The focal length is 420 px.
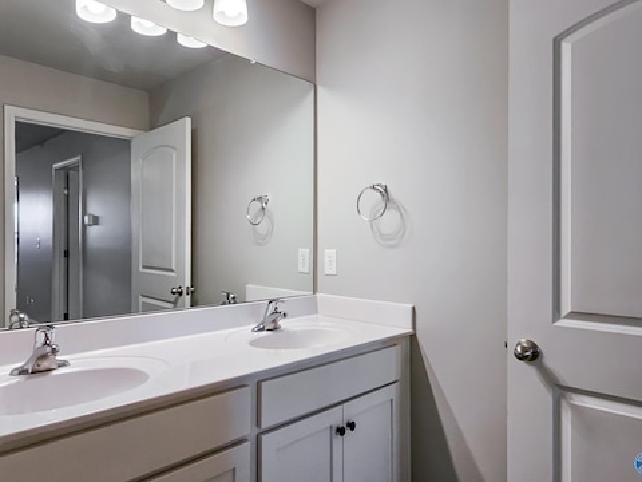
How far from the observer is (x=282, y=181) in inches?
78.1

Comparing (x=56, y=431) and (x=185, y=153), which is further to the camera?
(x=185, y=153)

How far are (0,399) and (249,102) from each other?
56.2 inches

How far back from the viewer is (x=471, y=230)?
60.4 inches

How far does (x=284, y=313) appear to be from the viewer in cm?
174

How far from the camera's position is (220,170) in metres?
1.80

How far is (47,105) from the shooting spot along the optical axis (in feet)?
4.22

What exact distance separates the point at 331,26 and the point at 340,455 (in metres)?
1.80

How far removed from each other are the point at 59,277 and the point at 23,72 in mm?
641

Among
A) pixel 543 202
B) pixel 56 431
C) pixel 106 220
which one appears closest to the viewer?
pixel 56 431

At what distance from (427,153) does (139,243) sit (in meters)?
1.13

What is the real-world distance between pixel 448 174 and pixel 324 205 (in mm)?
616

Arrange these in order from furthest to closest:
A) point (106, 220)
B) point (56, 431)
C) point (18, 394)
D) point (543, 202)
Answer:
1. point (106, 220)
2. point (543, 202)
3. point (18, 394)
4. point (56, 431)

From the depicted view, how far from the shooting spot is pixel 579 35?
1.17 metres

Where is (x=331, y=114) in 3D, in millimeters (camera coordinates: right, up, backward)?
(42, 591, -1985)

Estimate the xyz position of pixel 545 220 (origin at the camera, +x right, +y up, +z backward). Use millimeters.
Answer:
(616, 57, -1219)

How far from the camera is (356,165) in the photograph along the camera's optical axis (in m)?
1.87

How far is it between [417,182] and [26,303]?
4.60ft

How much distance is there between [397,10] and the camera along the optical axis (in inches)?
68.3

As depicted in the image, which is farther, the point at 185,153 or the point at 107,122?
the point at 185,153

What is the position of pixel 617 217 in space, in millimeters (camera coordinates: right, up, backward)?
(737, 59, -1116)

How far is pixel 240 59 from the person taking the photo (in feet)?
5.83

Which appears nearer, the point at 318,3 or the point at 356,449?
the point at 356,449
